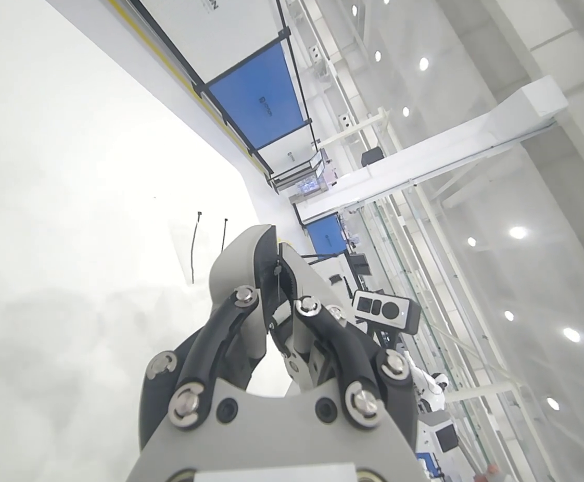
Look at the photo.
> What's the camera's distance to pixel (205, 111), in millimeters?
1681 mm.
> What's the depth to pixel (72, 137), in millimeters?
198 mm.
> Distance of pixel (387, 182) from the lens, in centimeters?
326.6 cm.
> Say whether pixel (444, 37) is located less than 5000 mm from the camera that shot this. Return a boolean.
True
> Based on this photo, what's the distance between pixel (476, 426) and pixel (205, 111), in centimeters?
616.1 cm.
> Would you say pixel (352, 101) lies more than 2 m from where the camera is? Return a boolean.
True
